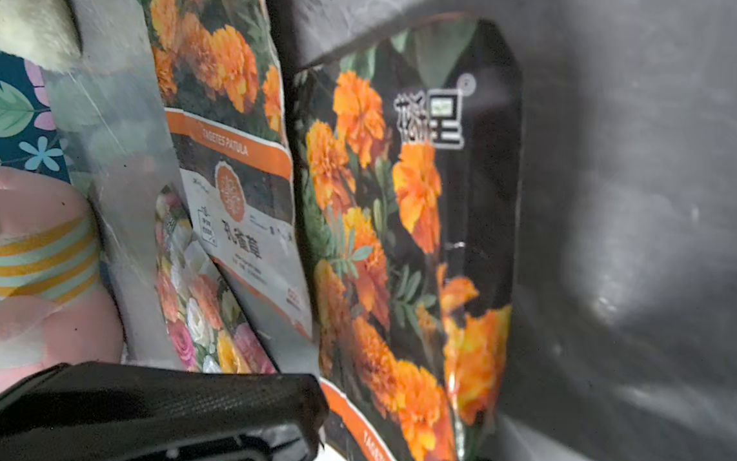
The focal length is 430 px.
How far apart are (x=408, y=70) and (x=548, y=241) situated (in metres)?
0.045

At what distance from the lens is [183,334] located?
11.64 inches

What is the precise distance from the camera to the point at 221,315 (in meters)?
0.236

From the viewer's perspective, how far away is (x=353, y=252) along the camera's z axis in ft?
0.408

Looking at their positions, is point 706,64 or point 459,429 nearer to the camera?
point 706,64

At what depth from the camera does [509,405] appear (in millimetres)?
108

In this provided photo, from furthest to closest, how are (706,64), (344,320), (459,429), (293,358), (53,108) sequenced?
1. (53,108)
2. (293,358)
3. (344,320)
4. (459,429)
5. (706,64)

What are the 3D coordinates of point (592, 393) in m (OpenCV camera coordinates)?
(0.050, 0.034, 0.089)

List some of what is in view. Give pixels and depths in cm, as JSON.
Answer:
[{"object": "flat glossy orange-marigold seed packet", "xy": [403, 262], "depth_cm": 10.1}]

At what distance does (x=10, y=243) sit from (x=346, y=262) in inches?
13.67

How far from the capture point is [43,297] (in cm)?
39.3

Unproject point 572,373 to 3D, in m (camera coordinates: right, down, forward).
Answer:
(0.047, 0.030, 0.092)

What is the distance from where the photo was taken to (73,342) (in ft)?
1.331

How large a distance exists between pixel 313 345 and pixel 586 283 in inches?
4.39

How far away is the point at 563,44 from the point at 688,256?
0.043 meters

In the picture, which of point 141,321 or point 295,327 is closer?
point 295,327

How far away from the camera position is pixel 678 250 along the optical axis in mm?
69

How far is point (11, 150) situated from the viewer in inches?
19.57
